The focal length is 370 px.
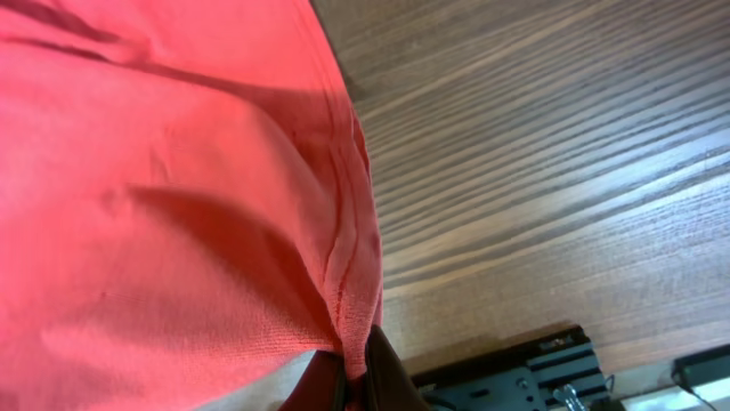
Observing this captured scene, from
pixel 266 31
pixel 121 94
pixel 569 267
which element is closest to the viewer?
pixel 266 31

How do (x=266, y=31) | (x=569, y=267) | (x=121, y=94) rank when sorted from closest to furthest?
(x=266, y=31) < (x=121, y=94) < (x=569, y=267)

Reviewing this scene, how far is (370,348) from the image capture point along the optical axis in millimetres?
76

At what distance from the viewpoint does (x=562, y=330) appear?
12.01 inches

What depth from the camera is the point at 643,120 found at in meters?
0.243

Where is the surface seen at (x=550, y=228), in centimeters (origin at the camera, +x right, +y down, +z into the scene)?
(14.1, 1.8, 27.5)

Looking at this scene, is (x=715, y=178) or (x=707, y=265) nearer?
(x=715, y=178)

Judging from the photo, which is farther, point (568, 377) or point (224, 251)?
point (568, 377)

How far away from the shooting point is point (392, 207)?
282mm

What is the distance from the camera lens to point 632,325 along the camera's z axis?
0.297 m

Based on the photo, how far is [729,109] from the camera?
0.236 metres

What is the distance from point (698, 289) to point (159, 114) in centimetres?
42.2

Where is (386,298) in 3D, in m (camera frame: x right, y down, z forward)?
(0.020, 0.078, 0.308)

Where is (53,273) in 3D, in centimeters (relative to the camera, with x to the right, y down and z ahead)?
(-25.2, 5.6, 29.9)

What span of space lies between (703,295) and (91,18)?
48.4 centimetres

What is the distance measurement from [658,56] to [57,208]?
442mm

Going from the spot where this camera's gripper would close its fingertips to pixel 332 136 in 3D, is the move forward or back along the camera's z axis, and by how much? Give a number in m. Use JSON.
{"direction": "forward", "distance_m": 0.161}

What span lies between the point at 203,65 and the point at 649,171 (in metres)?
0.314

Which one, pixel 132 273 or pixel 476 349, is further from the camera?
pixel 476 349

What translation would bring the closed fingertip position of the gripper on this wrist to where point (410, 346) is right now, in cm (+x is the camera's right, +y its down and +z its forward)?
(4.3, 9.0, 23.1)

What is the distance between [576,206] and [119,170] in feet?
1.115

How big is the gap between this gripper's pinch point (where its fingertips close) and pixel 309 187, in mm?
169

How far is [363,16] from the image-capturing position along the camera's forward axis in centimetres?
23.9

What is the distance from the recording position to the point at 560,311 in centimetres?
29.9

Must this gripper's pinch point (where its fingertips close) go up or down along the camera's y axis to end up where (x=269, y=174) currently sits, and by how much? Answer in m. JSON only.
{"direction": "up", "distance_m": 0.056}

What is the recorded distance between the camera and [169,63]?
248 millimetres

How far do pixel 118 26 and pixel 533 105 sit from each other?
0.282 metres
